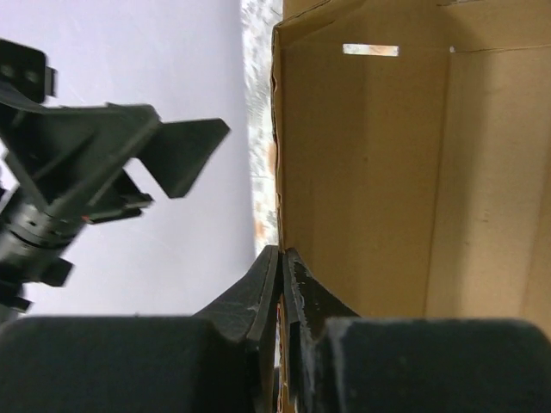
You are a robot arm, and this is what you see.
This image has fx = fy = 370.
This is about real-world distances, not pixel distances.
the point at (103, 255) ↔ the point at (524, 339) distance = 26.9 inches.
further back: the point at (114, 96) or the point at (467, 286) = The point at (114, 96).
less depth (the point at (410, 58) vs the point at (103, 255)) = The point at (410, 58).
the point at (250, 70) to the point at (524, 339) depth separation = 21.7 inches.
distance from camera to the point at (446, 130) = 7.6 inches.
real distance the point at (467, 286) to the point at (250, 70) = 19.0 inches.
